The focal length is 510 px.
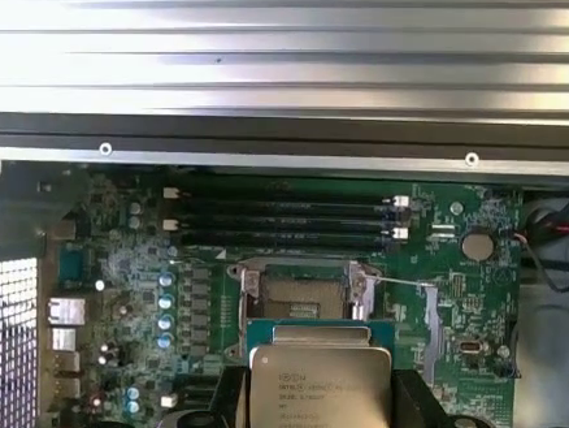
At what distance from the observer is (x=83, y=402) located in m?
0.337

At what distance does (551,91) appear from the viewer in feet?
1.168

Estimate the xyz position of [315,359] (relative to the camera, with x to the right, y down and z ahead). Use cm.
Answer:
(0.8, 4.0, 14.0)

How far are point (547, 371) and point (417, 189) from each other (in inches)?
6.19

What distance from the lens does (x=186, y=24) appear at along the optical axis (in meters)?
0.367

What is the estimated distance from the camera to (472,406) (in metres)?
0.339

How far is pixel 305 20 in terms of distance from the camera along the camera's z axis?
0.364 meters

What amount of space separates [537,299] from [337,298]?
0.463 ft

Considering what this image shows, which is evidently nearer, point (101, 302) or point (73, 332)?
point (73, 332)

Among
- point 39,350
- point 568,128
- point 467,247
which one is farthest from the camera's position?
point 467,247

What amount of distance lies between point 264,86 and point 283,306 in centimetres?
15.3

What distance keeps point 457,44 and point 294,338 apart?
0.940 ft

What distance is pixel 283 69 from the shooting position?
0.364 metres

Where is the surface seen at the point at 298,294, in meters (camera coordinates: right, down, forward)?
(0.009, 0.054, 0.341)

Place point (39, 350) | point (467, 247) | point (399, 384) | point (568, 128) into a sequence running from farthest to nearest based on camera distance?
1. point (467, 247)
2. point (39, 350)
3. point (568, 128)
4. point (399, 384)

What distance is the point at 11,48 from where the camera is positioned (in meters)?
0.372

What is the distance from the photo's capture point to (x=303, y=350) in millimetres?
141

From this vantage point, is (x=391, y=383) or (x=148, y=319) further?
(x=148, y=319)

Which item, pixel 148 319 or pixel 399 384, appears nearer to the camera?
pixel 399 384

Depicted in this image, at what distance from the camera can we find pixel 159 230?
13.60 inches

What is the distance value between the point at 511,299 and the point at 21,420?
0.315 m

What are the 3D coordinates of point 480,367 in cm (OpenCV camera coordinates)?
(13.1, 10.3, 33.9)

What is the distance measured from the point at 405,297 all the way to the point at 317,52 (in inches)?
7.07
